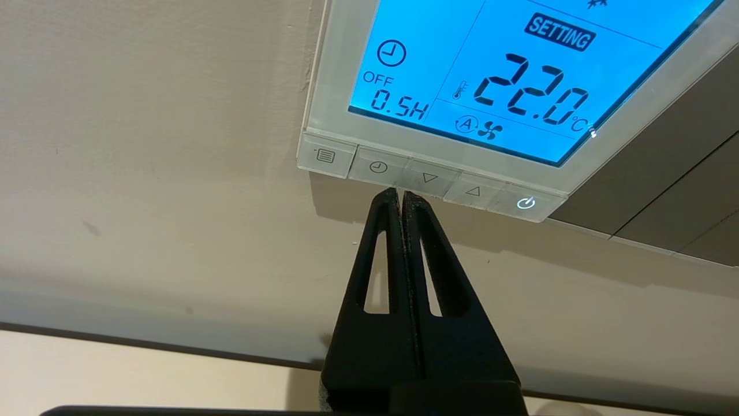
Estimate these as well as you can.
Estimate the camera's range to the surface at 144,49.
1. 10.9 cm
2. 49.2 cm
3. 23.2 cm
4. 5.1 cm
1
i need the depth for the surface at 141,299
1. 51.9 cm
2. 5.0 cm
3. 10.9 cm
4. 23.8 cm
4
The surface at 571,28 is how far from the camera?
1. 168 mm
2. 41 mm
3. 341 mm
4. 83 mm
4
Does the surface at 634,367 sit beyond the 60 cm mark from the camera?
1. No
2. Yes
1
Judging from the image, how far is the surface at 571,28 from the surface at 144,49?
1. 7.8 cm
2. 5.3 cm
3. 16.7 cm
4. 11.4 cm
4
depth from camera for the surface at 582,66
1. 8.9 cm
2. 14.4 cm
1
